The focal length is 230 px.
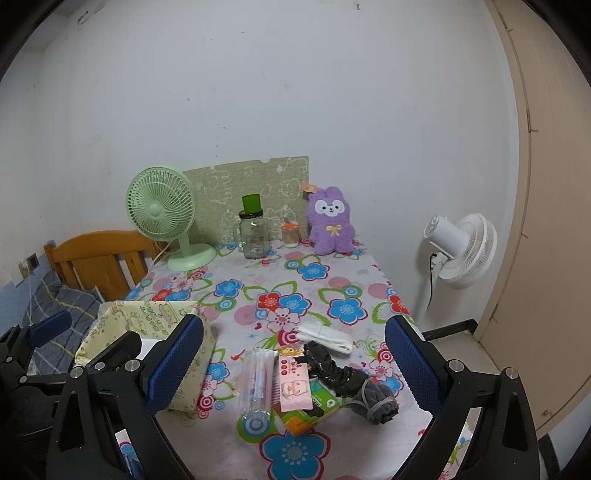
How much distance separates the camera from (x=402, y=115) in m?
0.61

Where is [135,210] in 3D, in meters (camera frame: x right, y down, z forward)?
(-0.428, -0.115, 0.500)

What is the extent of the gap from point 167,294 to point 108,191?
581mm

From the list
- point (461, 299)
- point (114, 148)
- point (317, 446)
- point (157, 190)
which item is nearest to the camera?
point (317, 446)

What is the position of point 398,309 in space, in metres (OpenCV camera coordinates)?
(0.214, 0.115, 0.419)

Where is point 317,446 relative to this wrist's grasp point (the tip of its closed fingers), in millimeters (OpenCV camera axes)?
(28, 199, 71)

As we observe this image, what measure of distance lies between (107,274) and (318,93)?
1.15 m

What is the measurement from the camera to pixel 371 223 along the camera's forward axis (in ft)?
2.58

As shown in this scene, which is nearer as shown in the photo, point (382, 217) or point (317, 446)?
point (317, 446)

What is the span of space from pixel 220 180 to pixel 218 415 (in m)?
0.68

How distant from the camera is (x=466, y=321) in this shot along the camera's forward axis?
1.07 metres

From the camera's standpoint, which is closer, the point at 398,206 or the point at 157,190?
the point at 157,190

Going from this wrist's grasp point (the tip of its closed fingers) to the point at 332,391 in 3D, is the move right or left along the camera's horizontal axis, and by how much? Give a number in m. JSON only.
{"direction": "right", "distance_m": 0.051}

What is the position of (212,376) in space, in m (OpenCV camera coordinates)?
(-0.129, 0.197, 0.307)

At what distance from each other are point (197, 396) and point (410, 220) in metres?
0.85

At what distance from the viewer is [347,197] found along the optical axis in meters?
0.75

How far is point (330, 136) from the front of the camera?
25.83 inches

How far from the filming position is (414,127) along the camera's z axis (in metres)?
0.63

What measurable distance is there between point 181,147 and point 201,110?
0.14 meters

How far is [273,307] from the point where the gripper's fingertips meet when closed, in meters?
0.35

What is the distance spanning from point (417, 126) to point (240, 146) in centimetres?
62.0

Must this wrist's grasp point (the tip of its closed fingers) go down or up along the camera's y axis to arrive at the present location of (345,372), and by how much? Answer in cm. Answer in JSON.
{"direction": "down", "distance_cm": 12.4}

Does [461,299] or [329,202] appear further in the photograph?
[461,299]

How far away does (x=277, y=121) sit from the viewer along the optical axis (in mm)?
632

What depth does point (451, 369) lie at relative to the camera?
0.205ft

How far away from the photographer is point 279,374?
0.31m

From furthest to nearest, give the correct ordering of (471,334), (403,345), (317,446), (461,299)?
(471,334)
(461,299)
(317,446)
(403,345)
